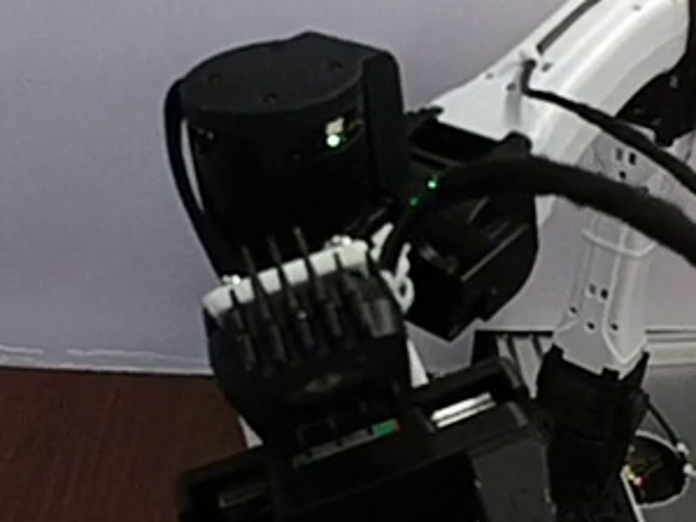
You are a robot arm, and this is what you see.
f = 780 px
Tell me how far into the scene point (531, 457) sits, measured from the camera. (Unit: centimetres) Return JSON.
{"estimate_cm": 18.3}
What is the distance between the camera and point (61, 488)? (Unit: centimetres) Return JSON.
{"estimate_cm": 65.6}
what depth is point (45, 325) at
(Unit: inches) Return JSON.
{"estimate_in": 33.2}
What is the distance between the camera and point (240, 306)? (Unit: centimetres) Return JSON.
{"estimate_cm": 13.8}
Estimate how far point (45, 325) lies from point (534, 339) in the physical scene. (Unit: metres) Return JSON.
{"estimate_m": 0.550}
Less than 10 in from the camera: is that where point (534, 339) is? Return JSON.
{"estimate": false}
